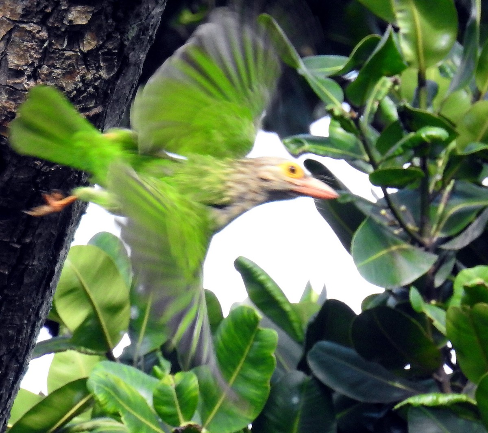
Measured from the camera, the green leaf at pixel (357,375) is 63.2 centimeters away.
